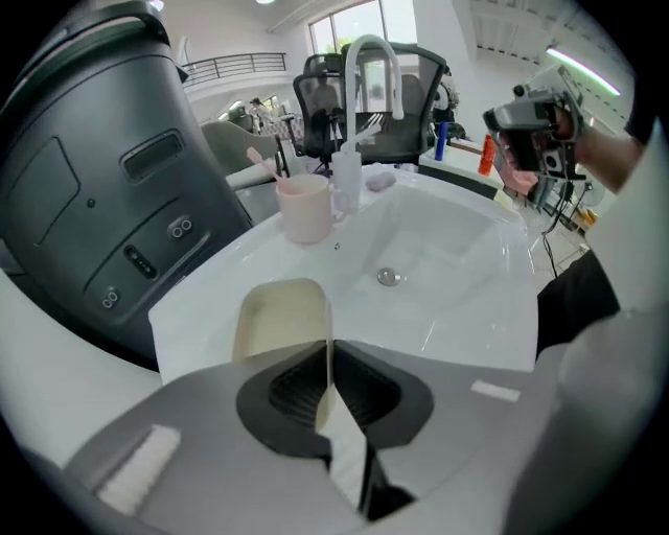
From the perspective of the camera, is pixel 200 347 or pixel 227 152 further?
pixel 227 152

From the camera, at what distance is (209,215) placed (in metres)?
0.31

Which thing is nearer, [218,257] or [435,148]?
[218,257]

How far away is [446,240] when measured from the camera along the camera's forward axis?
15.03 inches

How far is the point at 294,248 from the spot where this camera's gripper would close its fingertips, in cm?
19.1

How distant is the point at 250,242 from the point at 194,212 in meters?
0.17

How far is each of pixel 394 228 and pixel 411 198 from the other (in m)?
0.10

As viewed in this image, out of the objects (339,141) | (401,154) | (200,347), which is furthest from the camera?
(339,141)

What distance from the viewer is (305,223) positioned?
0.24m

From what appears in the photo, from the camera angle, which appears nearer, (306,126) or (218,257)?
(218,257)

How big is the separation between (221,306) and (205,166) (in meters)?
0.32

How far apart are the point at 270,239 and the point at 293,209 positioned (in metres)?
0.08

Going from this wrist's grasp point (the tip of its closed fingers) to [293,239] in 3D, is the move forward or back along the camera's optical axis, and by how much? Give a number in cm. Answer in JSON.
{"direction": "forward", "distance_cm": 15.6}

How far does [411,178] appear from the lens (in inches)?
15.59

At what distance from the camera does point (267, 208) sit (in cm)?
146.1

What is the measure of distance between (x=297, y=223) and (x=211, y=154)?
330 mm

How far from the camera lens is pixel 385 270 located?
1.328 ft

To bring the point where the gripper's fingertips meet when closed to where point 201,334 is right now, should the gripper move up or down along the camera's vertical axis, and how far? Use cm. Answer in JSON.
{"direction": "down", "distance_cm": 4.5}

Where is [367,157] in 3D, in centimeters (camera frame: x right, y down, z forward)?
(19.0, -56.9, 72.8)

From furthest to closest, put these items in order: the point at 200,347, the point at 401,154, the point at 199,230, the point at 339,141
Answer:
the point at 339,141 → the point at 401,154 → the point at 199,230 → the point at 200,347

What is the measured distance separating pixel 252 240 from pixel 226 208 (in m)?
0.19

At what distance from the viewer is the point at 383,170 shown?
0.42 metres

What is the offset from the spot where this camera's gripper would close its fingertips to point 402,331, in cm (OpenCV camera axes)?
(14.8, 9.4, 20.3)

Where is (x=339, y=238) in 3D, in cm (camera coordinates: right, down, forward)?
(1.5, -5.1, 30.5)

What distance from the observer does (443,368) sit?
2.23 inches

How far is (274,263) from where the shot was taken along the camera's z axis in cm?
24.8

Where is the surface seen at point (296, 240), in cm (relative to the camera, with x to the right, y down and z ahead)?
(-6.0, -4.1, 26.3)
